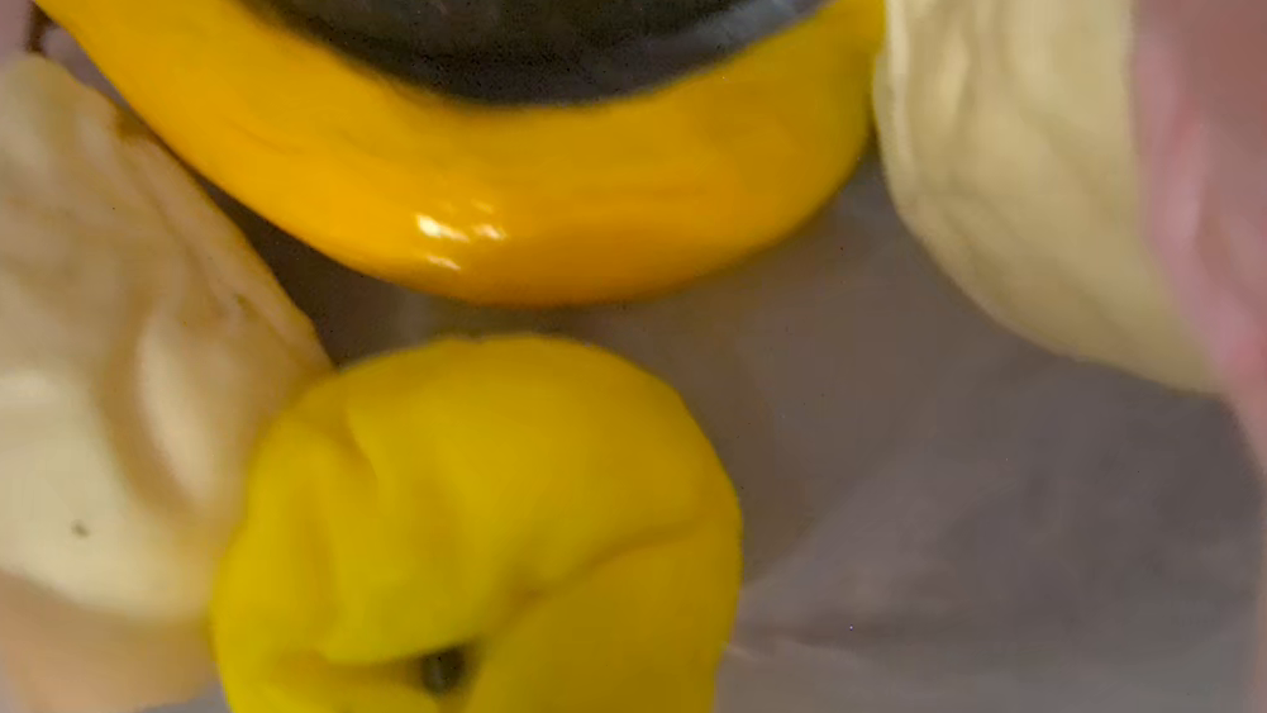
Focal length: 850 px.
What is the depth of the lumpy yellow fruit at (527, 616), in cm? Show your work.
True size ≈ 6.4 cm
Endpoints: (231, 545), (718, 663)
Size in the image = √((718 - 231)² + (663 - 545)²) = 501 px
Distance = focal length · true size / size in the image = 850 · 6.4 / 501 = 10.9 cm
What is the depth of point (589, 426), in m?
0.104
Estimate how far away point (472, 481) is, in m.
0.102
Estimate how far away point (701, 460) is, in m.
0.108
